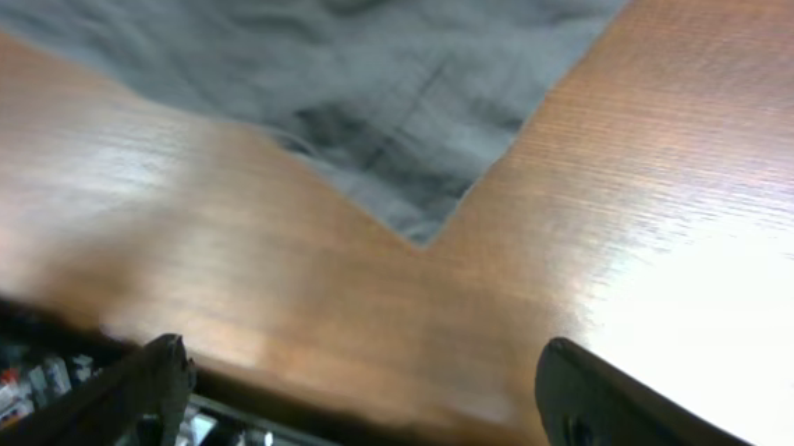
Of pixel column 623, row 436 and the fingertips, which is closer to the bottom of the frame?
pixel column 623, row 436
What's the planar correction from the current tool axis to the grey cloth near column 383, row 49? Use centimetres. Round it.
1 centimetre right and 4 centimetres up
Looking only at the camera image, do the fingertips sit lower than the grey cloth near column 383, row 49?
yes
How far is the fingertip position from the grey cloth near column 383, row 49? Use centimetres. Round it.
17 centimetres
